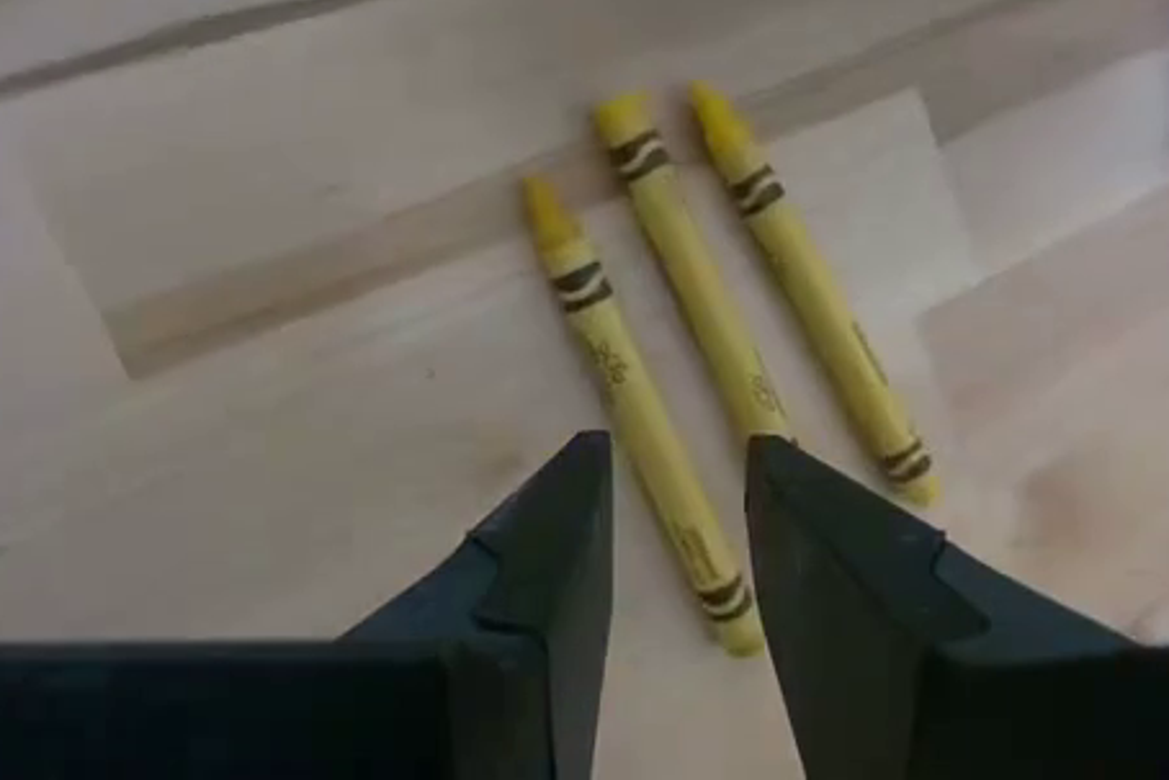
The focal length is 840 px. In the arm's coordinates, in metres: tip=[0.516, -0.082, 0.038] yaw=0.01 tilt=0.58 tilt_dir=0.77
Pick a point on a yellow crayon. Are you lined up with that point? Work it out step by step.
Yellow crayon: at (655, 446)
Going straight down, the gripper lands at: (571, 443)
Gap right in the picture ≈ 0.013 m
Gap up in the picture ≈ 0.000 m
Picture right, in the arm's axes = (cos(yaw), sin(yaw)) = (cos(0.01), sin(0.01)) = (1.000, 0.010)
Picture up, in the arm's axes = (-sin(yaw), cos(yaw)) = (-0.010, 1.000)
Move = gap right · picture right + gap up · picture up = 0.013 · (1.000, 0.010) + 0.000 · (-0.010, 1.000) = (0.013, 0.000) m
Target = tip + move = (0.516, -0.082) + (0.013, 0.000) = (0.529, -0.082) m
Length of the move = √(0.013² + 0.000²) = 0.013 m
Lined up (within 0.02 m)? 0.013 < 0.02, so yes
